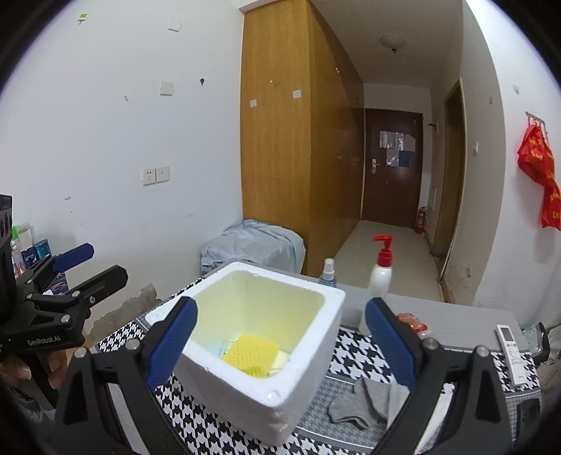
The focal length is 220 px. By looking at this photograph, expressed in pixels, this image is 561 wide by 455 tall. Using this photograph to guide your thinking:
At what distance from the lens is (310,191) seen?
4.737 feet

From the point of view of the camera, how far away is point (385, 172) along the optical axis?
328.3 centimetres

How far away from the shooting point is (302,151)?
4.459 ft

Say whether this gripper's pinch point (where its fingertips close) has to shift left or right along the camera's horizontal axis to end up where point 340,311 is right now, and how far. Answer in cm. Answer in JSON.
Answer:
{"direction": "right", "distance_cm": 7.3}

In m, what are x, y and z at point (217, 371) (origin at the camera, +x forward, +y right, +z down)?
(0.146, -0.051, 0.109)

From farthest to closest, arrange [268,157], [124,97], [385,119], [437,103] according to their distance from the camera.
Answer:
[385,119], [437,103], [268,157], [124,97]

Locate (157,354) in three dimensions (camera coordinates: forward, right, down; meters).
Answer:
(0.065, -0.048, 0.046)

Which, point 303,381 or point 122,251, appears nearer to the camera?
point 303,381

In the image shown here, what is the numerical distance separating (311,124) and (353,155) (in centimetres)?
154.5

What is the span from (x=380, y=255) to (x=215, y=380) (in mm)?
315

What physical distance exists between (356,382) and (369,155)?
12.368ft

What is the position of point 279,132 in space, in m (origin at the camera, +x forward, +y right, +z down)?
(1.387, -0.008, -0.749)

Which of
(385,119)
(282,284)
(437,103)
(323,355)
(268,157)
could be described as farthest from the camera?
(385,119)

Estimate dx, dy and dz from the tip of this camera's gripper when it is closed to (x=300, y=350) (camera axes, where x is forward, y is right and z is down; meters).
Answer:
(0.043, 0.016, 0.063)

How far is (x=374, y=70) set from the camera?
7.410 ft

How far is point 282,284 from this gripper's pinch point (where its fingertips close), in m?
0.156

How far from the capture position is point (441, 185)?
6.994ft

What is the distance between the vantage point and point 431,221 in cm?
260.2

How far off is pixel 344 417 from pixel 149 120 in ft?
4.515

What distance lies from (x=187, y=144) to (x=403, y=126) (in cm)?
340.9

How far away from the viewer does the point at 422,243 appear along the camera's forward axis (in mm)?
2671

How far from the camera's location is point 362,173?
11.046ft

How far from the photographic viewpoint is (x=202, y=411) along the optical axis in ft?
0.735

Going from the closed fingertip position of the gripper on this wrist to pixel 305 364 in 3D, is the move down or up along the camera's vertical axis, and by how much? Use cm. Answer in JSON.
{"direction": "down", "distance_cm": 6.9}

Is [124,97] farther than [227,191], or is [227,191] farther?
[227,191]

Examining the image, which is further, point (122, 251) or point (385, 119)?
point (385, 119)

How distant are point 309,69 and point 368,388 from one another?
1623mm
